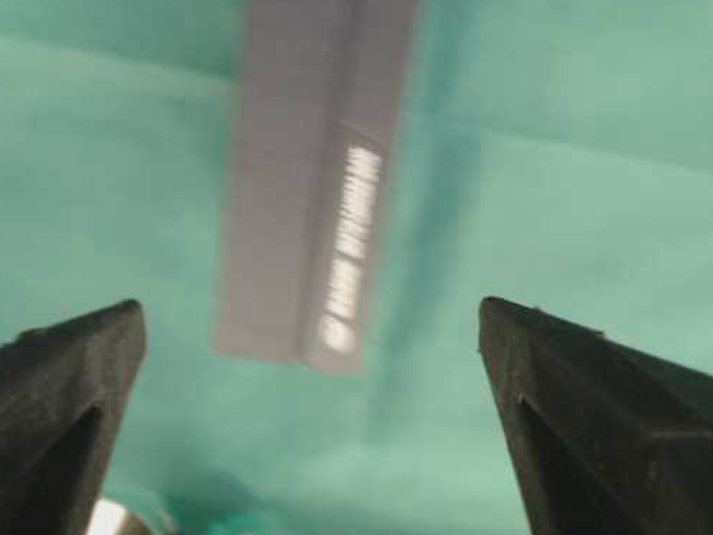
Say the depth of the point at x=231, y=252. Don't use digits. Thirty-one centimetres
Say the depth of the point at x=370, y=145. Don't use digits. Twenty-nine centimetres
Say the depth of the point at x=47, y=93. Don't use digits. Thirty-nine centimetres
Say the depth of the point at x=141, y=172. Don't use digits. Forty centimetres
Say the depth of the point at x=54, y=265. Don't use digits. Forty-two centimetres
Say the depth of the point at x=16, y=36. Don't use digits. Thirty-eight centimetres
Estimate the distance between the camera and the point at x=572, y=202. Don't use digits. Thirty-nine centimetres
